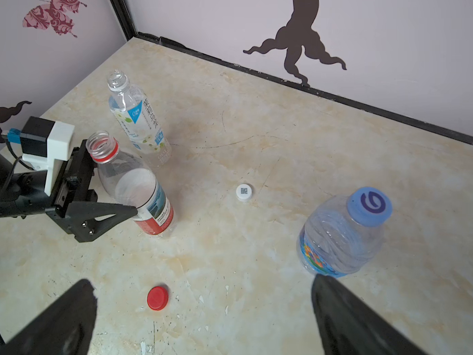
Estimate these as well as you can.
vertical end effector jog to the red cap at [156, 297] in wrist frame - 252 mm down
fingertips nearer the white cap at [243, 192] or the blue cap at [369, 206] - the blue cap
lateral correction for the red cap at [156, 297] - 77 mm left
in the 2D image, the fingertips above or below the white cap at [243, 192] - below
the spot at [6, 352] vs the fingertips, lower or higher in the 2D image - lower
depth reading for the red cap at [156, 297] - 359 mm
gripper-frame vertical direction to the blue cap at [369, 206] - down
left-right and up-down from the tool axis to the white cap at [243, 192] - 69 mm right, 152 mm down
